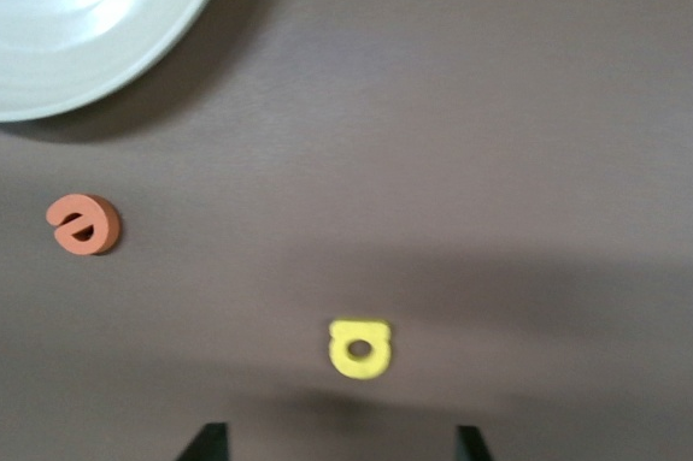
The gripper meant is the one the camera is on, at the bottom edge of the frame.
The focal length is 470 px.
Q: how far to strafe and how far to raise or lower to aim at the cream-white plate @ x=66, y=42
A: 108 mm left; 146 mm up
Q: 20 mm forward along the gripper axis — would that still leave it short of the cream-white plate?
A: Yep
